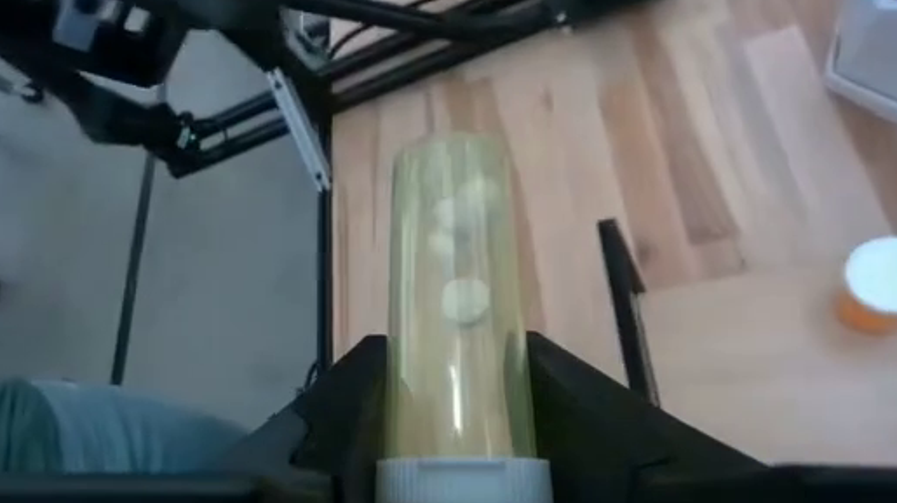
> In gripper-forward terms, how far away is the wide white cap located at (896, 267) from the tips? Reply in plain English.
The wide white cap located at (896, 267): 19.8 cm.
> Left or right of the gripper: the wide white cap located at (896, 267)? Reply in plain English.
I'd say right.
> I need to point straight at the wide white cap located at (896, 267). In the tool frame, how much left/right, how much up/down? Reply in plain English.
Go 27.3 cm right and 5.6 cm down.
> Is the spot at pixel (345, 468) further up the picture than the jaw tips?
No.
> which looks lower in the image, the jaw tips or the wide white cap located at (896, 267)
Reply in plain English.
The jaw tips are lower in the image.
